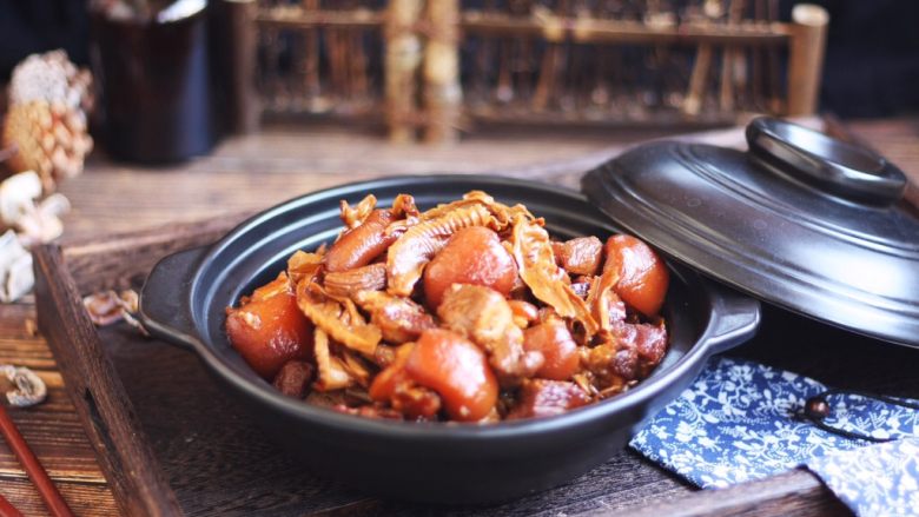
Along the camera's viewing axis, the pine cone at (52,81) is 0.898 m out.
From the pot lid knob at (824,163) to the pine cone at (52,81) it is 0.488 m.
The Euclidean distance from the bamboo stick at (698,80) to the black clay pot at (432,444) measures 0.636 m.
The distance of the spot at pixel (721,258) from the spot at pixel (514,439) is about 0.146 m.
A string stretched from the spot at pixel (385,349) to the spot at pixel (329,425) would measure 0.056 m.
